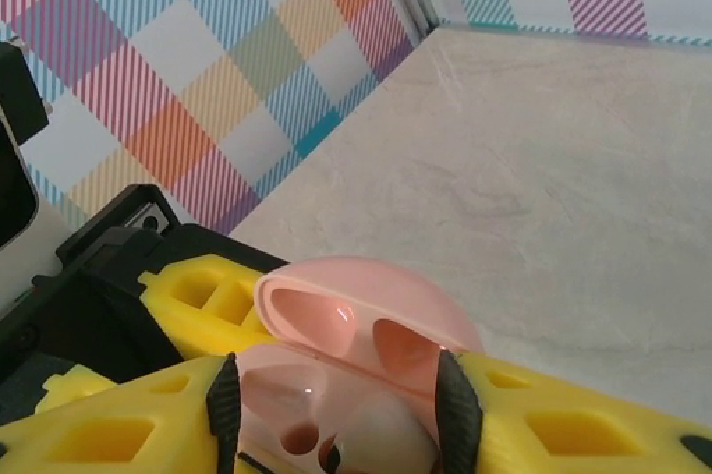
How much should the hand move up or down, in its own frame, to line up with the pale pink charging case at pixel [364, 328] (mm)?
4 mm up
In the wrist cam view, is the earbud up or down from where the gripper points, and by how much (mm)?
7 mm down
How far left or right should I steer the arm to line up with the earbud (mm)?
8 mm right
how far forward must the claw go to be level with the pale pink charging case
Report lengths in mm.
9 mm
